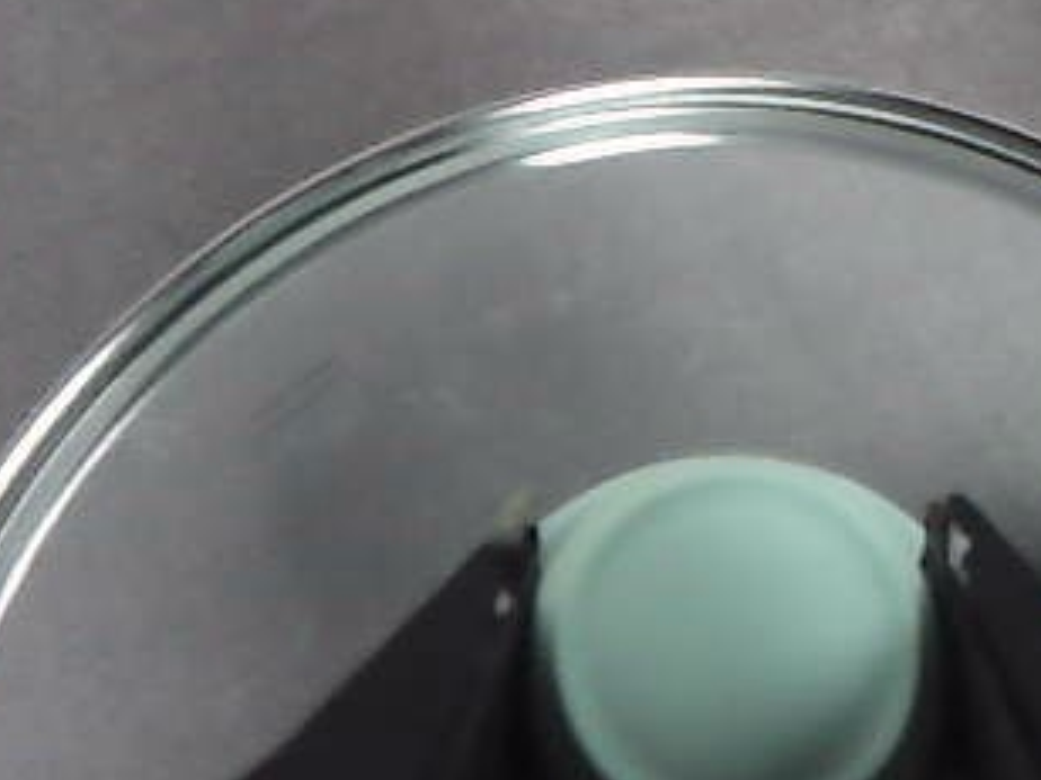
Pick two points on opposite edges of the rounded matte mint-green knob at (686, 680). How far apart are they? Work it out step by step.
Physical size ≈ 2.6 cm
Opposite edges: (535, 680), (924, 680)
Size in the image = 924 - 535 = 389 px
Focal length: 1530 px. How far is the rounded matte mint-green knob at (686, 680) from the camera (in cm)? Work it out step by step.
Depth = focal length × physical size / size in the image = 1530 × 2.6 / 389 = 10.2 cm
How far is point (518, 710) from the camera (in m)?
0.107
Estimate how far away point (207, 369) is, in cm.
15.5
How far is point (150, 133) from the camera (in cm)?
48.1
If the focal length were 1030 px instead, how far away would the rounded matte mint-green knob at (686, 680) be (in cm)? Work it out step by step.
Depth = focal length × physical size / size in the image = 1030 × 2.6 / 389 = 6.9 cm
